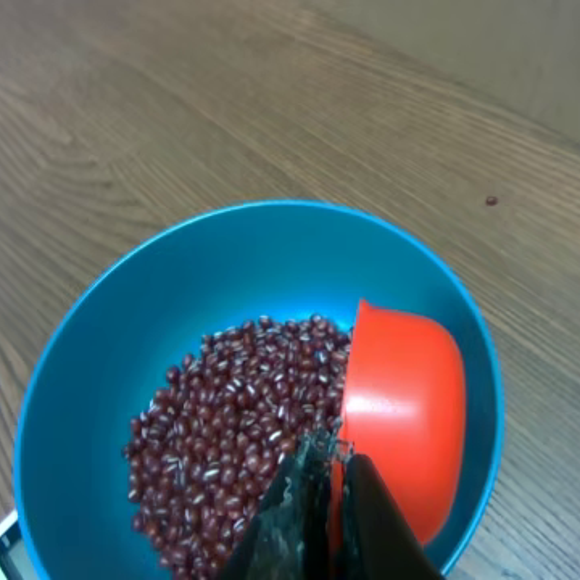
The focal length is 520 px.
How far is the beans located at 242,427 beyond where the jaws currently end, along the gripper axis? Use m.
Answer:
0.10 meters
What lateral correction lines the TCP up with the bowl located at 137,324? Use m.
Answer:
Left: 0.09 meters
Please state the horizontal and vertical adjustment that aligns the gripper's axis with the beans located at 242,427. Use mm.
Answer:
Left: 43 millimeters, down: 74 millimeters
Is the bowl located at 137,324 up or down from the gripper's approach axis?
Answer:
Down
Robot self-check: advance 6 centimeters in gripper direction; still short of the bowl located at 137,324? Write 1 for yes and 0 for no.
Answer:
1
